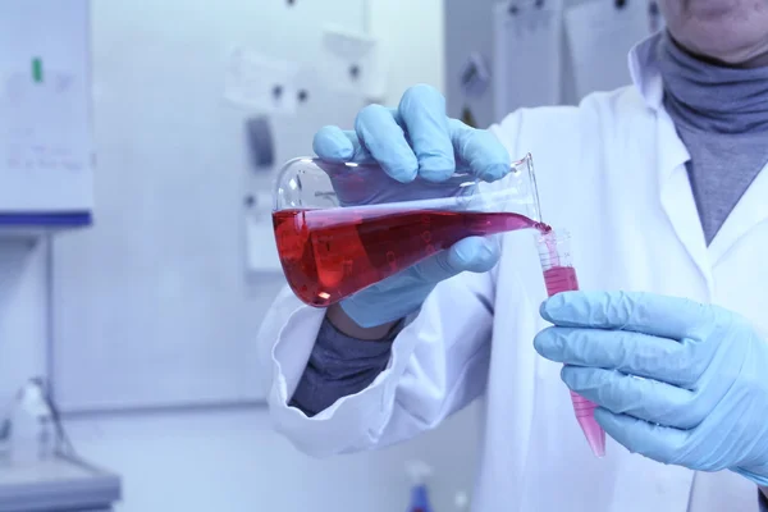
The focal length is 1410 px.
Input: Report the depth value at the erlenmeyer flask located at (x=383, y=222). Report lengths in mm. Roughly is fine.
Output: 717mm
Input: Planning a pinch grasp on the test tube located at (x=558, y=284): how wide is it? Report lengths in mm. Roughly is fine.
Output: 15mm
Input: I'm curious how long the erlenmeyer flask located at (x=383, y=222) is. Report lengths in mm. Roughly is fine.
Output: 137mm
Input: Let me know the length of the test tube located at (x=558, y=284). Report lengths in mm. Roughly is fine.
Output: 119mm
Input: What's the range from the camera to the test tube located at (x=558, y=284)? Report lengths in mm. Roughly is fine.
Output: 728mm
